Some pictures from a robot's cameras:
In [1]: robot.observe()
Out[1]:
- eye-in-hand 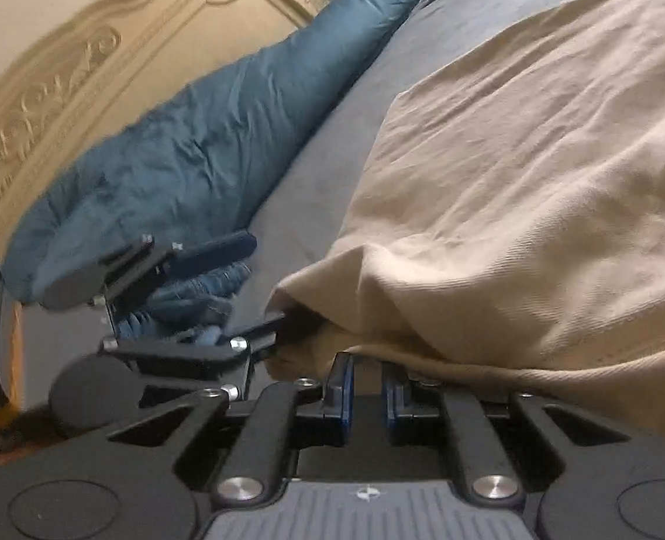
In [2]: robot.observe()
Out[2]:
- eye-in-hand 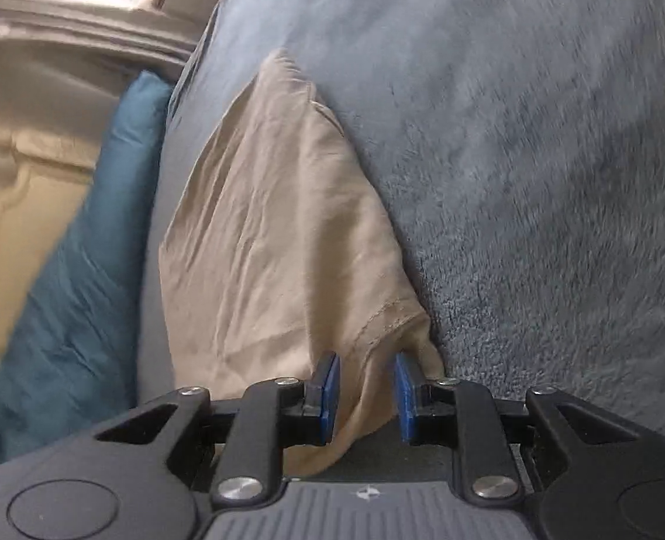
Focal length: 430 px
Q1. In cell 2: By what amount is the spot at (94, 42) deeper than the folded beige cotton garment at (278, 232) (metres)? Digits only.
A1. 0.996

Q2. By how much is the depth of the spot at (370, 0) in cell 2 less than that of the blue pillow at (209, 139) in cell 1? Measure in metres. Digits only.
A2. 0.496

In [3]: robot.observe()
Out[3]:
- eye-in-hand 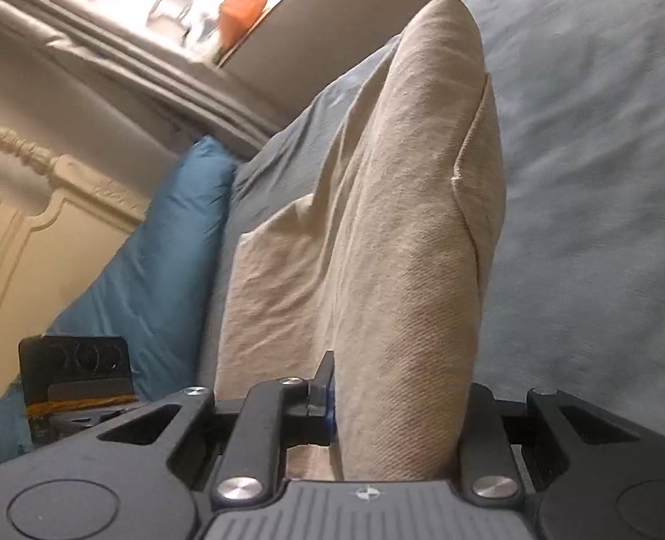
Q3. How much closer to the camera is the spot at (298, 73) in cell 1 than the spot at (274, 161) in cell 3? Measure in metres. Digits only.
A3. 0.191

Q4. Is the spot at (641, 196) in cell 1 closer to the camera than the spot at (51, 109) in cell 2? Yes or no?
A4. Yes.

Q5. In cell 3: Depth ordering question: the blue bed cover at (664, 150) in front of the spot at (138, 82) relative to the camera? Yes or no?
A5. Yes.

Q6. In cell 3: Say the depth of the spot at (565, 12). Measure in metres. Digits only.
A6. 0.453

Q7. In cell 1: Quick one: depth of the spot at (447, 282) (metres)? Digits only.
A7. 0.115

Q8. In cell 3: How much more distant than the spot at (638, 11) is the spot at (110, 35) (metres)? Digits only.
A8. 0.914

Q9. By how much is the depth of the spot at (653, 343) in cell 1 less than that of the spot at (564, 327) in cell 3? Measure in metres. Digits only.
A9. 0.235

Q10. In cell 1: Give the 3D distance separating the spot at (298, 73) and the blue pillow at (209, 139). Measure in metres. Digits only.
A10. 0.207

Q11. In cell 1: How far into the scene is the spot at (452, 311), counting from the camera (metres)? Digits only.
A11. 0.115

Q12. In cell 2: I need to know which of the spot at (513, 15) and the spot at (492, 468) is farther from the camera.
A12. spot at (513, 15)

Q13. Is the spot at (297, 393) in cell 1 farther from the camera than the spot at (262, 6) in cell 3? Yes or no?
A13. No.

